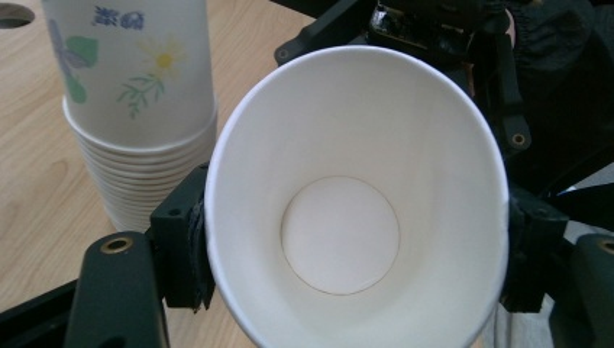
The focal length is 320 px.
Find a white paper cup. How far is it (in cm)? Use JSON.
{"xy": [356, 189], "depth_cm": 12.2}
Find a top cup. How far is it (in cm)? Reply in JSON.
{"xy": [131, 45], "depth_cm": 11.1}
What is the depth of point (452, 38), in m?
0.152
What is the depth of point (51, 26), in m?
0.110
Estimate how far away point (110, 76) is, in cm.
11.8
